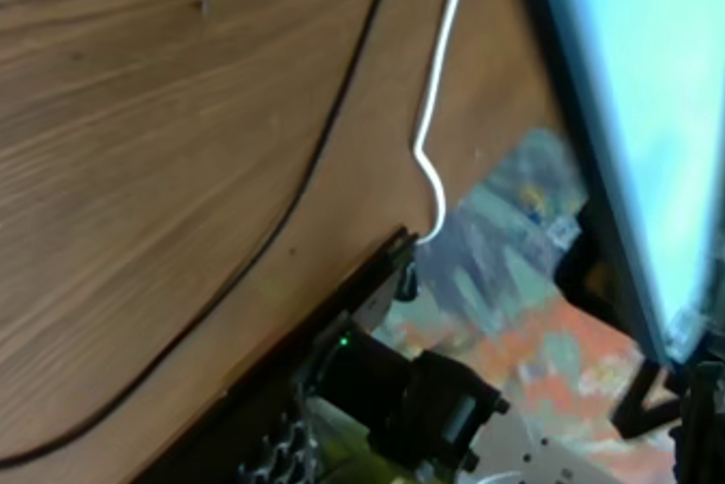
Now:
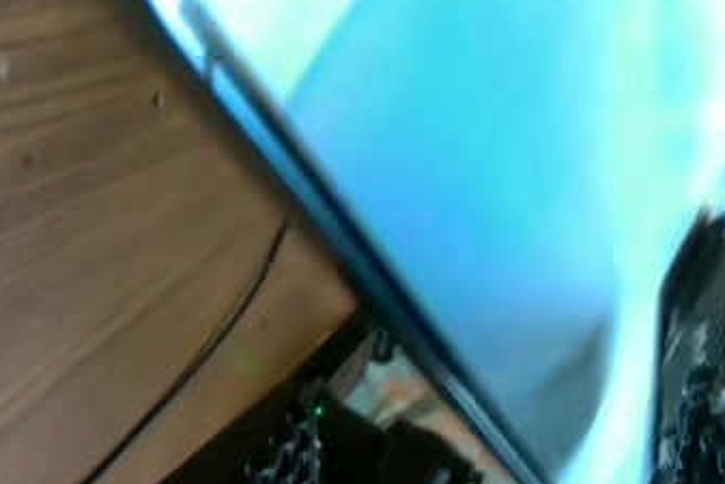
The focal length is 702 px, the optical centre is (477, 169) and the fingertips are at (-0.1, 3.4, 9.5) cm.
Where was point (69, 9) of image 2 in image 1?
out of view
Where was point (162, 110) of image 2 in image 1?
[205, 18]
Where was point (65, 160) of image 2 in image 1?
[112, 60]
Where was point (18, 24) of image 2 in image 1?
out of view
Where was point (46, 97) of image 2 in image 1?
out of view
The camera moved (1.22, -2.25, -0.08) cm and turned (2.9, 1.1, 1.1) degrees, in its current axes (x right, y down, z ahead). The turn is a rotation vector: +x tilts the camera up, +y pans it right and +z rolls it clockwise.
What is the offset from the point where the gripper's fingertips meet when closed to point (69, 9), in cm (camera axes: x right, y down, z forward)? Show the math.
In image 1: out of view, so can't triangulate
Estimated depth ≈ 24.0 cm
Right of the camera ≈ -14.1 cm
Down from the camera ≈ -5.5 cm
From the fingertips = (right, down, depth) - fingertips = (-14.1, -5.5, 24.0) - (-0.1, 3.4, 9.5) = (-14.0, -8.9, 14.5) cm
Is that point where the fingertips would close? no
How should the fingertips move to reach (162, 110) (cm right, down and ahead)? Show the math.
In image 1: (205, 18)
Lens distortion: small
Without the rotation = (205, 18) rotated by (-2.9, -1.1, -1.1) degrees = (190, 59)
Shift in y = 59 - 110 = -51 px
Pixels from centre = 59 - 169 = -110 px
Depth = (focal length * move down - pixels from centre * move ahead) / shift = (702 * (-2.25) - (-110) * (-0.08)) / (-51) = (-1579.5 - 8.8) / (-51) = -1588.3 / (-51) = 31.1 cm
Right of the camera = (x - centre x) * depth / focal length = (162 - 477) * 31.1 / 702 = -14.0 cm
Down from the camera = (y - centre y) * depth / focal length = (110 - 169) * 31.1 / 702 = -2.6 cm
From the fingertips = (right, down, depth) - fingertips = (-14.0, -2.6, 31.1) - (-0.1, 3.4, 9.5) = (-13.9, -6.0, 21.6) cm
Is that point where the fingertips would close? no
